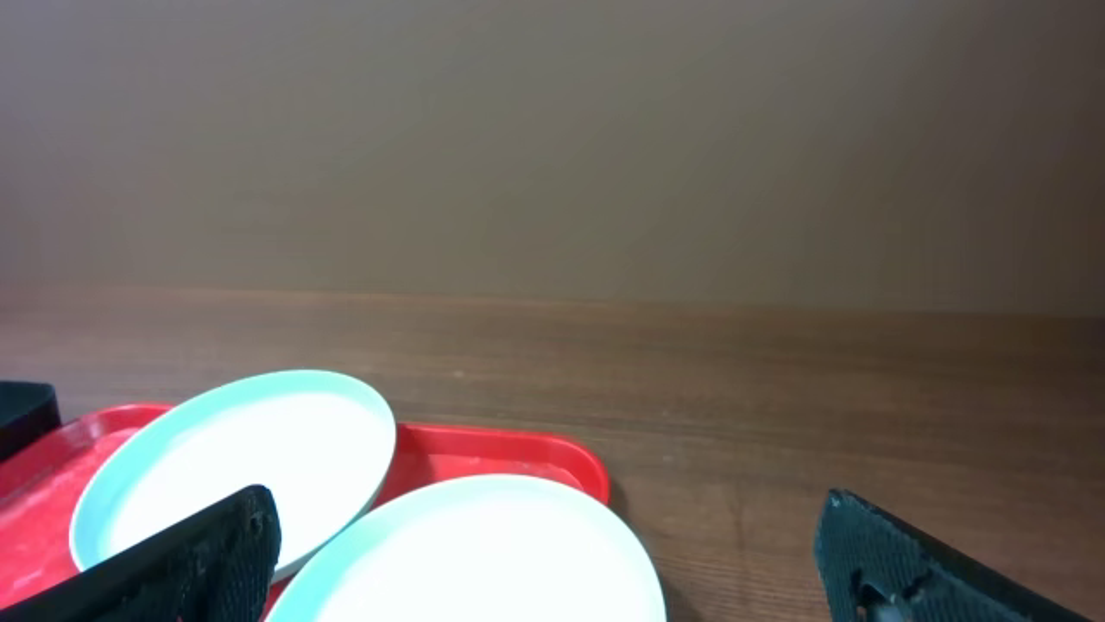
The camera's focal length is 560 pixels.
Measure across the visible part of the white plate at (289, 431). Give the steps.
Real size ≈ 17.8 cm
Edge pixels: (102, 465), (382, 479)
Size in the image = √((382 - 102)² + (479 - 465)²) = 280 px
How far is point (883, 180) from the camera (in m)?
0.532
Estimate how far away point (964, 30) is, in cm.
46.8
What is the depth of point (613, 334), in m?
0.560
